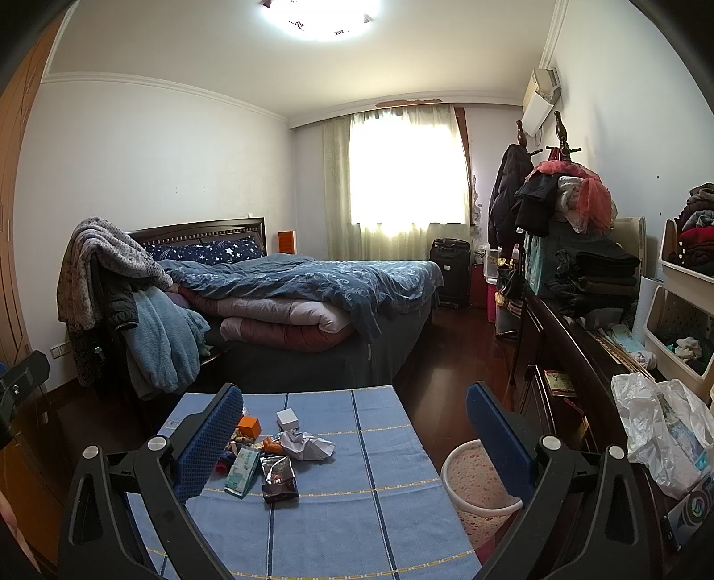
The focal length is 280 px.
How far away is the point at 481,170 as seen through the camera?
8.828 ft

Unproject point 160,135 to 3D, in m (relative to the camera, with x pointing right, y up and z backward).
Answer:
(-1.777, 1.571, -1.675)

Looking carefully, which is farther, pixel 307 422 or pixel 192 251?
pixel 192 251

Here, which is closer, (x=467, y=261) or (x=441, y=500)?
(x=441, y=500)

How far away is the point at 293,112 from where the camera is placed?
10.189 ft

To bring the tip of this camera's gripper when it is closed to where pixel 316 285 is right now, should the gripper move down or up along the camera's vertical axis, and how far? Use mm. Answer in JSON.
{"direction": "up", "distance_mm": 102}

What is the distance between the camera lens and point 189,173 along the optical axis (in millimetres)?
2107

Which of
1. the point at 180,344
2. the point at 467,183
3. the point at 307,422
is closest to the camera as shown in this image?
the point at 307,422

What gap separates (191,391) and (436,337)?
1883mm

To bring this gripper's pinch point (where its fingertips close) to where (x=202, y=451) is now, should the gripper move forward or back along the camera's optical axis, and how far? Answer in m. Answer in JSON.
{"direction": "back", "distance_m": 0.053}

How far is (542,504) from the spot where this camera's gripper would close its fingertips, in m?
0.100

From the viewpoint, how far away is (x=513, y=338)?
1.987 metres

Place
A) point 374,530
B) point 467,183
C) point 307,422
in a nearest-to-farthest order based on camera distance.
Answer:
1. point 374,530
2. point 307,422
3. point 467,183

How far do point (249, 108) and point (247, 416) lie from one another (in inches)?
141.13

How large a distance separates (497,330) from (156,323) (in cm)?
237.2

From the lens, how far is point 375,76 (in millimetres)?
2177

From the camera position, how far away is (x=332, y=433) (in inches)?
20.44

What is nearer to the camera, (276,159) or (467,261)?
(467,261)

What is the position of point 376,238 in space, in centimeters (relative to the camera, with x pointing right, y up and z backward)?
(29.5, 85.0, -338.2)

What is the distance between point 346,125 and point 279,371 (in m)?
3.453

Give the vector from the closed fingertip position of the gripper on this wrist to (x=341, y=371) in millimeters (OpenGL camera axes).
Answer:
(-39, -171, -720)

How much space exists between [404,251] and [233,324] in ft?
8.689

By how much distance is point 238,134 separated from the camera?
8.414ft

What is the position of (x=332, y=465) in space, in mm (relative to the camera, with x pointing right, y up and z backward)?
(-37, -286, -431)

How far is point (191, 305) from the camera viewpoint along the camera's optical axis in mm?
1150

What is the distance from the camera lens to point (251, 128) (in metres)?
2.716

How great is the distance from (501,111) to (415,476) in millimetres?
3708
